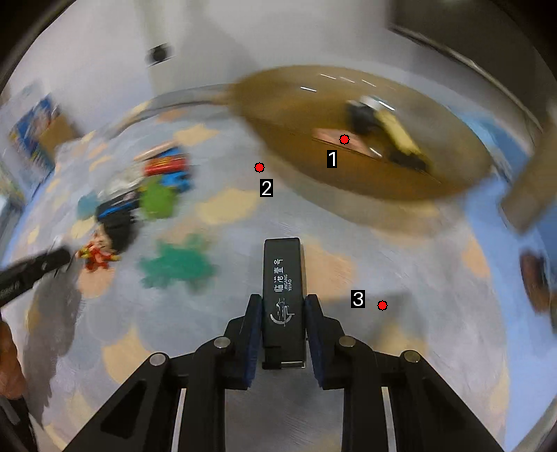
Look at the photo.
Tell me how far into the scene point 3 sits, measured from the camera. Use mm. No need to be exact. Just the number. 125
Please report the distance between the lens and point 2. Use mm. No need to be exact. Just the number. 194
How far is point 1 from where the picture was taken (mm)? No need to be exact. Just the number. 195
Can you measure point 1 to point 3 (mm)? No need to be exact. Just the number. 163
